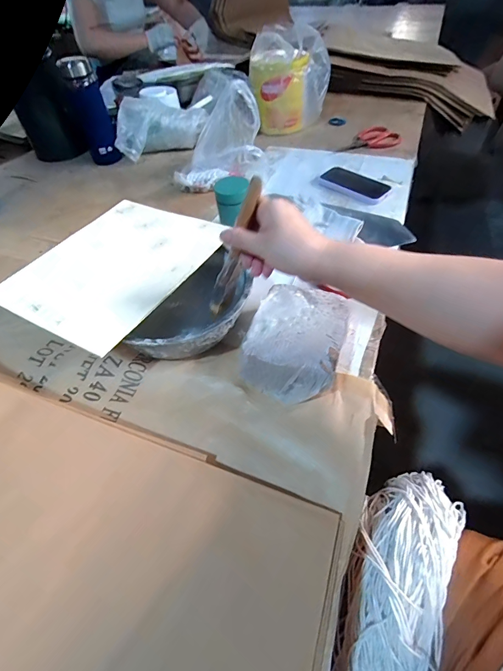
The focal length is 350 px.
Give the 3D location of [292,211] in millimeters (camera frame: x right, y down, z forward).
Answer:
(42, -124, 351)

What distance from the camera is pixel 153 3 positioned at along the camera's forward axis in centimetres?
145.3

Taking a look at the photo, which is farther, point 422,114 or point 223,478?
point 422,114

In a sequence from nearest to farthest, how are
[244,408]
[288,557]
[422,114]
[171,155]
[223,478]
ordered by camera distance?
[288,557] < [223,478] < [244,408] < [171,155] < [422,114]

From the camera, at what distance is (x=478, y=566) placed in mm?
373

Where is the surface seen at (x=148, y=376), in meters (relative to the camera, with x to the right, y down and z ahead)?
(-0.137, 0.055, 0.465)

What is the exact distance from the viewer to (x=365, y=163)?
0.83 meters

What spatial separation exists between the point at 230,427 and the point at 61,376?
0.819ft

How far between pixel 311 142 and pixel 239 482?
1004 mm

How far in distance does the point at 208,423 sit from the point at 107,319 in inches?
6.91

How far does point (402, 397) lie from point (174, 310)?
89.7 cm

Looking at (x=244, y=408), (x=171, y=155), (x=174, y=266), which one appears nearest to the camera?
(x=244, y=408)

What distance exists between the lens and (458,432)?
1.05 metres

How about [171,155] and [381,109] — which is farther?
[381,109]

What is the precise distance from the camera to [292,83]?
883mm

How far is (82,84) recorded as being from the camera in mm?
808

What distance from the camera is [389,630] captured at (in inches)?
13.68

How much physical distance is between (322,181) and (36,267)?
1.946 ft

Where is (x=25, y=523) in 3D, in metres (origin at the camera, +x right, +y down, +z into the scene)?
(-0.204, 0.170, 0.316)

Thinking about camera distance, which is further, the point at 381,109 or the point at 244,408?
the point at 381,109

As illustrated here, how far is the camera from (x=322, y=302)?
46.6 centimetres

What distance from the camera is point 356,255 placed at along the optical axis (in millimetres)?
334

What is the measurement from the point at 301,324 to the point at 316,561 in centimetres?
24.9
